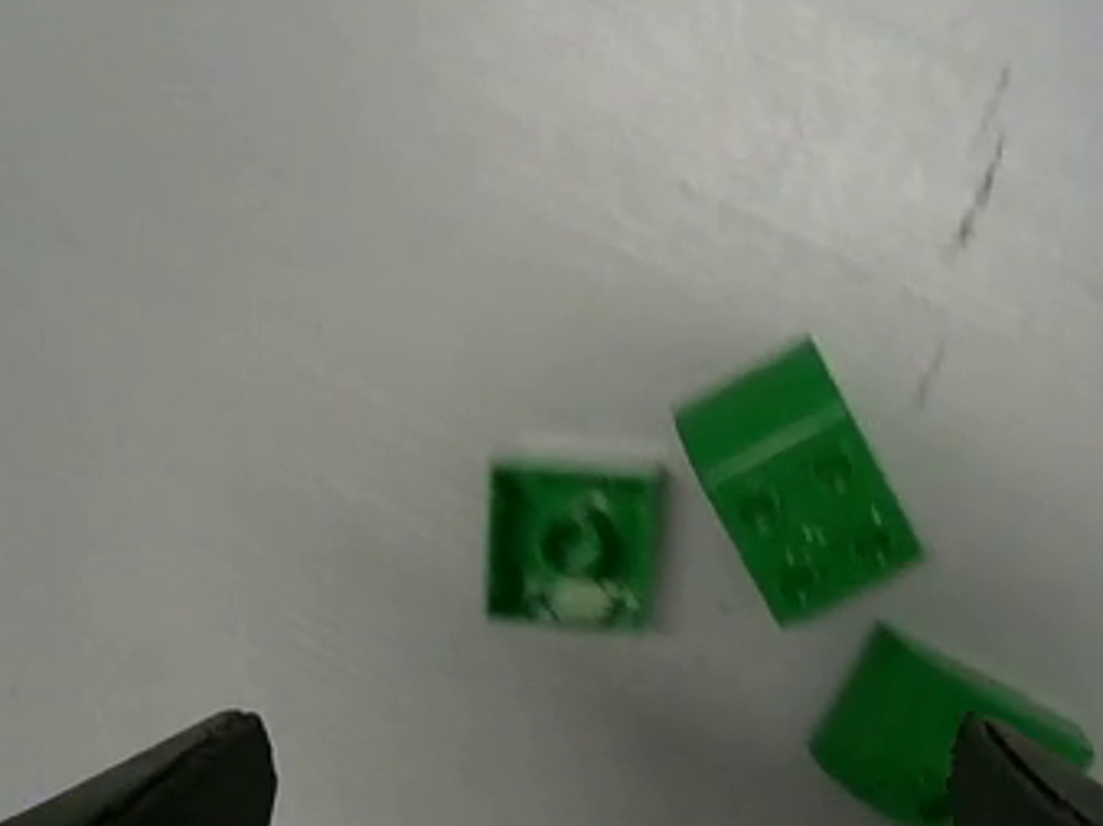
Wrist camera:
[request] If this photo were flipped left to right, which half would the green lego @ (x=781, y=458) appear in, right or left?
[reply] left
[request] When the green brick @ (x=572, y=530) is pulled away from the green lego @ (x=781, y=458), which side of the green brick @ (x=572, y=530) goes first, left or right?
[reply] left
